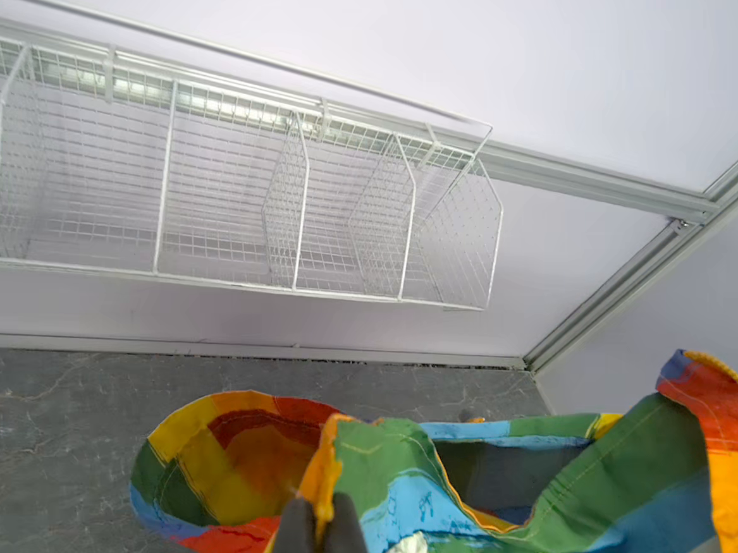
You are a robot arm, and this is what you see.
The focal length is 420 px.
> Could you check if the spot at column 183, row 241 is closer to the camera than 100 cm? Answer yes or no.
yes
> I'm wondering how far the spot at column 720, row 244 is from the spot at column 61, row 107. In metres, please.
0.874 m
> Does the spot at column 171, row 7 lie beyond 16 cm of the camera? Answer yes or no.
yes
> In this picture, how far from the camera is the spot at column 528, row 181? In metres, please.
0.574 m
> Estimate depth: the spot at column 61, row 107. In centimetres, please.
36.3 cm
